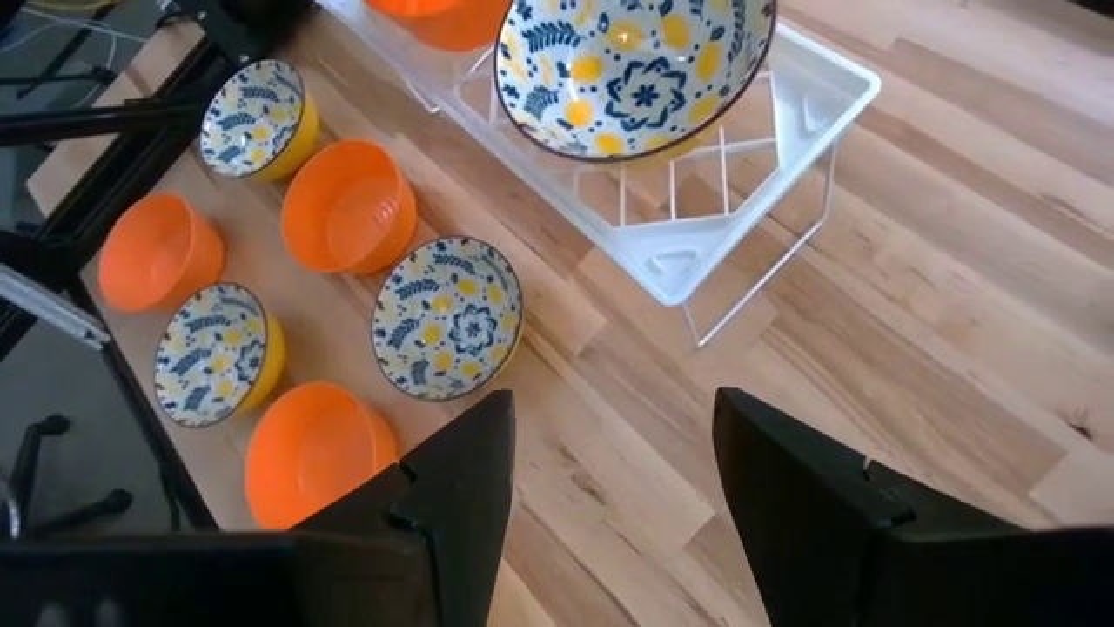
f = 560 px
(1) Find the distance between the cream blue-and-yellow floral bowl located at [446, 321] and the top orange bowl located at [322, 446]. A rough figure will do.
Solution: 15cm.
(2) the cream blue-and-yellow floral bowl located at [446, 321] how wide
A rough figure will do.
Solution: 12cm.
